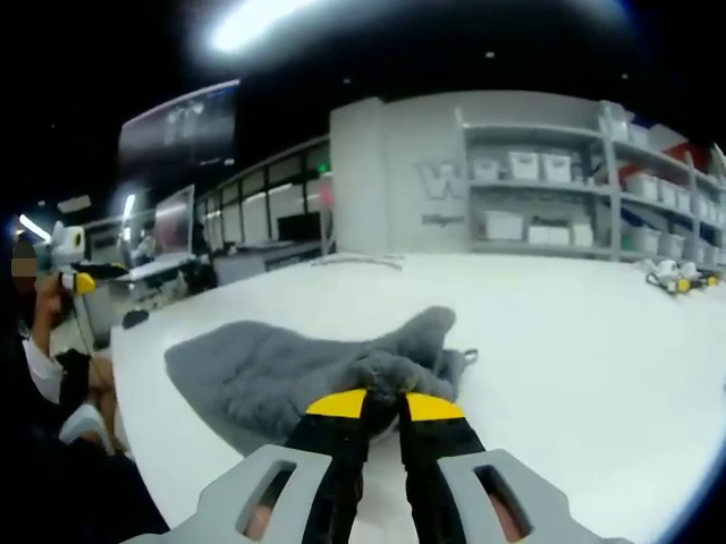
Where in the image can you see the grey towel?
[272, 368]

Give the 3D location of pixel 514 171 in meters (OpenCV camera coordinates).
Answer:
(1.180, -0.949, 1.675)

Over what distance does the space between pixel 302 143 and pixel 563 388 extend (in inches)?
173.48

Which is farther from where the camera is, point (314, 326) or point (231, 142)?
point (231, 142)

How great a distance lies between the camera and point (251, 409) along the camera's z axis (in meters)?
0.14

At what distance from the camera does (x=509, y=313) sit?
375mm

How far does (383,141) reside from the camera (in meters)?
2.63

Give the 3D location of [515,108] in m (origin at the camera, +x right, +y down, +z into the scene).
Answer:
(1.624, -2.043, 1.926)

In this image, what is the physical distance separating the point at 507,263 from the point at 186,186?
119.2cm

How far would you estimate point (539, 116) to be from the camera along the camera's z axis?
1828mm

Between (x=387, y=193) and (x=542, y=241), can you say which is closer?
(x=542, y=241)

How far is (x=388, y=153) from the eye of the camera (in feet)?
8.89

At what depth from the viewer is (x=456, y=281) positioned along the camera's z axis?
60.9 cm

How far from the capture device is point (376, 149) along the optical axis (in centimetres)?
257.1

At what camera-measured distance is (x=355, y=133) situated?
260.9cm

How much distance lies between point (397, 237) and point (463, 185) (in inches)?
40.34

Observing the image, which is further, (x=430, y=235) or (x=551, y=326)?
(x=430, y=235)

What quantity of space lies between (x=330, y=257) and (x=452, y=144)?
2.19 metres
